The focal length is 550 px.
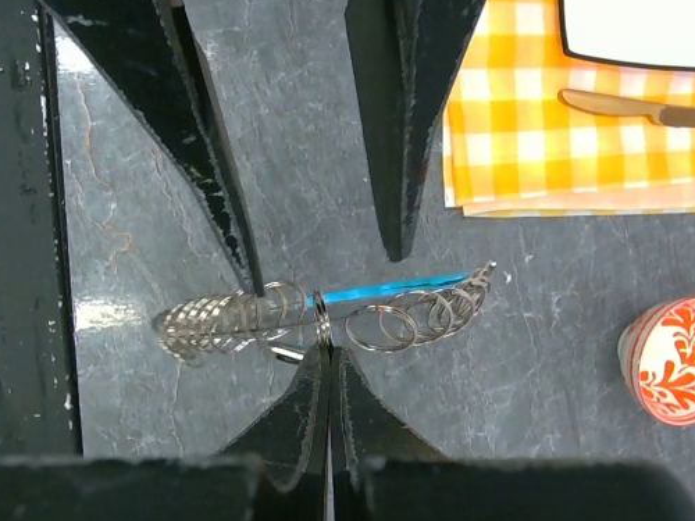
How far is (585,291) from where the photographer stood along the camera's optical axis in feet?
1.64

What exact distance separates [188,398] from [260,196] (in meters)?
0.16

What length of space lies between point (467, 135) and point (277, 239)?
0.17 metres

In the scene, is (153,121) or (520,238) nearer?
(153,121)

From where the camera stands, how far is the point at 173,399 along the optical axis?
40.7 cm

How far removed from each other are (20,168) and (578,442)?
52.7 centimetres

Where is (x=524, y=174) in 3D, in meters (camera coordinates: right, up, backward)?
(0.150, 0.073, -0.464)

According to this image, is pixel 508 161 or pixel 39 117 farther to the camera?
pixel 508 161

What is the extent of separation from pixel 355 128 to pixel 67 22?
353 millimetres

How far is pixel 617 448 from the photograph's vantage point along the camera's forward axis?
53.2 cm

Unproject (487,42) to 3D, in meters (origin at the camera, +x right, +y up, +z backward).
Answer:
(0.111, 0.173, -0.439)

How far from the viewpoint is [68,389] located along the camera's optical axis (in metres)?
0.39

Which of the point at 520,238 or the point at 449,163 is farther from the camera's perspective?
the point at 520,238

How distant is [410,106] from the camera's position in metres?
0.11

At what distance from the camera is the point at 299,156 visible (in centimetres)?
41.5

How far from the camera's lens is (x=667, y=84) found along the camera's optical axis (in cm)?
49.4

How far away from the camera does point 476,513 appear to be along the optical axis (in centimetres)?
3.1

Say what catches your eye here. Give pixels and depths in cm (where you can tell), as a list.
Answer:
- blue plastic segment [389, 286]: 43.1 cm
- red patterned bowl [681, 361]: 51.3 cm
- keyring [321, 323]
